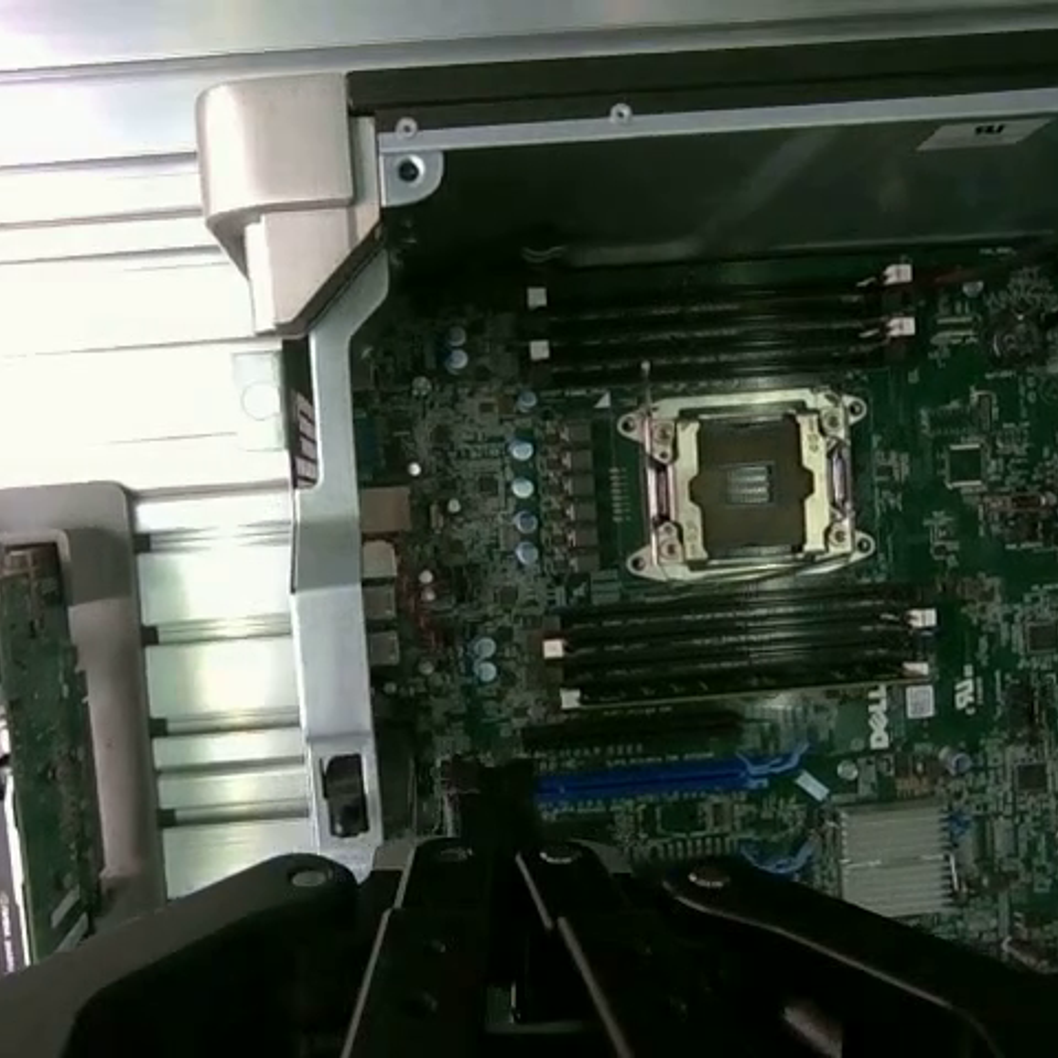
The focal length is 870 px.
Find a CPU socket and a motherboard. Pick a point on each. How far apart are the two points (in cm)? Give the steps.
CPU socket: pixel (746, 472), depth ~ 35.0 cm
Motherboard: pixel (728, 534), depth ~ 35.1 cm
Gap in the image plane ~ 2.6 cm
Depth gap = 35.1 - 35.0 = 0.1 cm
Straight-line distance = sqrt(gap in the image plane**2 + depth gap**2) = sqrt(2.6**2 + 0.1**2) = 2.6 cm
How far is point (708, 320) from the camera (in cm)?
34.8
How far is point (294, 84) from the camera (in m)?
0.198
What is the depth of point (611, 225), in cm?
30.9
